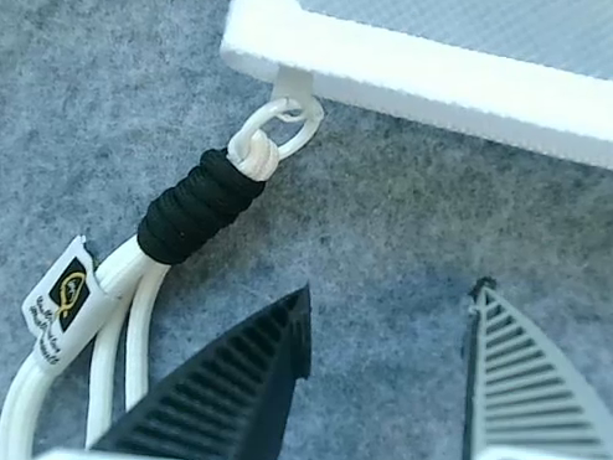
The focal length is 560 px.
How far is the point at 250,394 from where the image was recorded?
10.0 cm

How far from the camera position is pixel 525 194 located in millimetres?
125

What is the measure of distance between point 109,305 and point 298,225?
55 millimetres

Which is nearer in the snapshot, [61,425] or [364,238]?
[364,238]

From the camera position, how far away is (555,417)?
8.6 cm

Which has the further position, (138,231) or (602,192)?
(138,231)

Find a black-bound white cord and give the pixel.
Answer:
(118, 290)

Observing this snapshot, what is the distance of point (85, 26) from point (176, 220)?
0.224 feet

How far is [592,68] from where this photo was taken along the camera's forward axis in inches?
4.76

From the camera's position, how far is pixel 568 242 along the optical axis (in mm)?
122

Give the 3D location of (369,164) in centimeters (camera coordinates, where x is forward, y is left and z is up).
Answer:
(13.6, -1.5, 1.6)

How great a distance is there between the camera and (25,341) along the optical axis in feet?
0.533

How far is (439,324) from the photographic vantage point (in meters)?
0.129

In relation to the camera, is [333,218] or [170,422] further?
[333,218]

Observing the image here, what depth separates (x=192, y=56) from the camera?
5.93 inches

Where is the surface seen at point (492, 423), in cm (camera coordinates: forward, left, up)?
(8.6, -2.8, -3.0)

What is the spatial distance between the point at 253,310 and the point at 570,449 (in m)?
0.083

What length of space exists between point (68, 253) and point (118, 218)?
0.058ft
